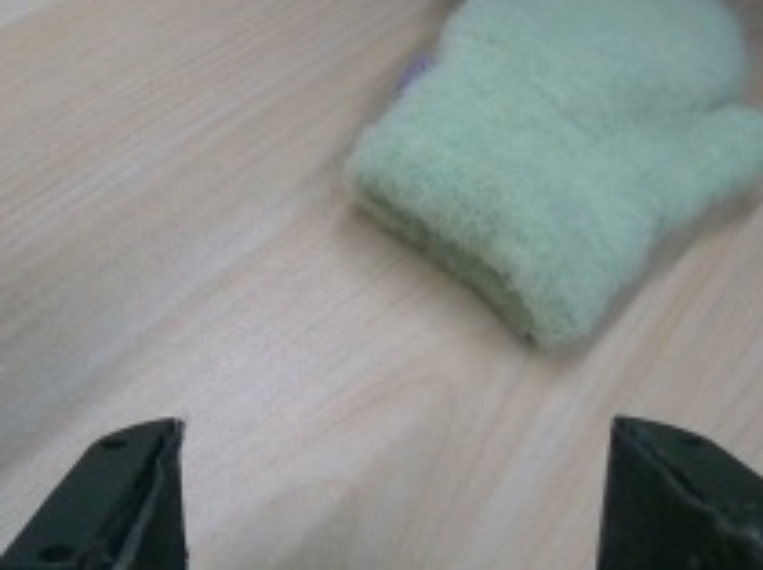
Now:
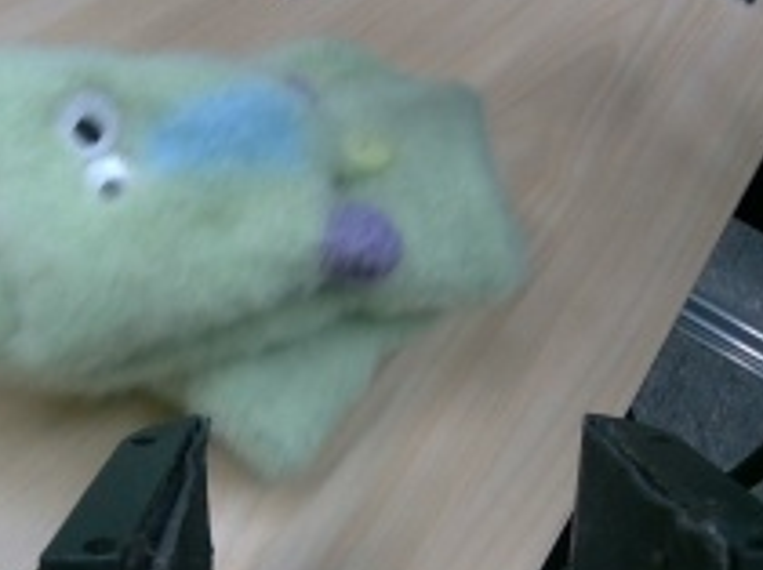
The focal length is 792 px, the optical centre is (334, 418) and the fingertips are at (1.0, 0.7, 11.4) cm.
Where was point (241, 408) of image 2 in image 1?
[552, 269]
